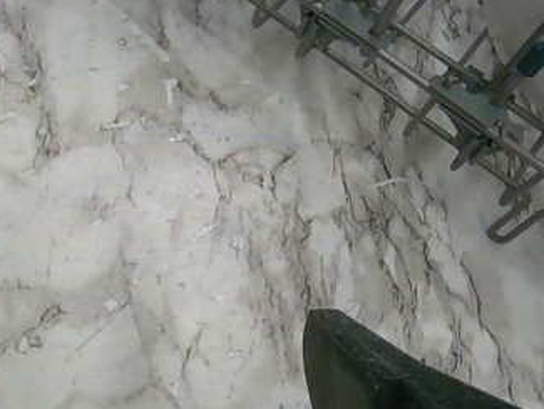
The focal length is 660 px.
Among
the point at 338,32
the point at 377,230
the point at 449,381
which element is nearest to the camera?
the point at 449,381

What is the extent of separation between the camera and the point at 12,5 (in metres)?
0.369

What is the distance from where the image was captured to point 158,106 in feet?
1.199

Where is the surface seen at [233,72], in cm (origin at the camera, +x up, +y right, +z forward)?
(7.6, -2.3, 38.7)

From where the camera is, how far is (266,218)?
354 millimetres

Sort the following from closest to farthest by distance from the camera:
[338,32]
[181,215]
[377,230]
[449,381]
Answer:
[449,381] → [338,32] → [181,215] → [377,230]

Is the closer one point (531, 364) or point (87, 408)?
point (87, 408)

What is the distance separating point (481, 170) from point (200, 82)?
16.9cm

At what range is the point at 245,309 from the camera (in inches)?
13.01

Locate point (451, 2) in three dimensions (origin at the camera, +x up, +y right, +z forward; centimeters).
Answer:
(12.9, 11.3, 45.2)

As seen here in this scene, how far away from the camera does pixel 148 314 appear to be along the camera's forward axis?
0.316 meters

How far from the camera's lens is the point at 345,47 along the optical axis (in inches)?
16.27

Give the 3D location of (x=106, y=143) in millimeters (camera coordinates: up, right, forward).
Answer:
(33, -89, 348)

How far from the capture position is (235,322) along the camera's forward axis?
1.070 feet

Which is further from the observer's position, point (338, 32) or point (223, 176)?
point (223, 176)

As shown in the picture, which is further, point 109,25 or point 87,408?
point 109,25

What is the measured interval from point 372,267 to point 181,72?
0.497ft

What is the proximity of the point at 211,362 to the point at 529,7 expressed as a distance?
0.703 ft

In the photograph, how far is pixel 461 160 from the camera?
0.333m

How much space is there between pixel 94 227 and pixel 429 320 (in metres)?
0.180

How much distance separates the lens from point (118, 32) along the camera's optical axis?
1.244 feet

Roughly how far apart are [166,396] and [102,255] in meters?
0.076

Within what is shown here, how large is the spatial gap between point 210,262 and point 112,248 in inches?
1.96
